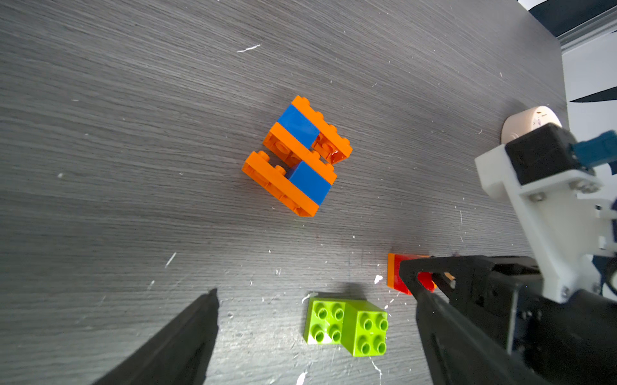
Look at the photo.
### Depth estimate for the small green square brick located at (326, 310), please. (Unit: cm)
Maybe 18.0 cm.

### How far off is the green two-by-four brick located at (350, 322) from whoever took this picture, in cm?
Approximately 18.0 cm.

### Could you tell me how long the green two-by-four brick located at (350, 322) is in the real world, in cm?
6.6 cm.

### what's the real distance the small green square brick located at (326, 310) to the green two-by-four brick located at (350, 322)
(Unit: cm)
Estimated: 2.2 cm.

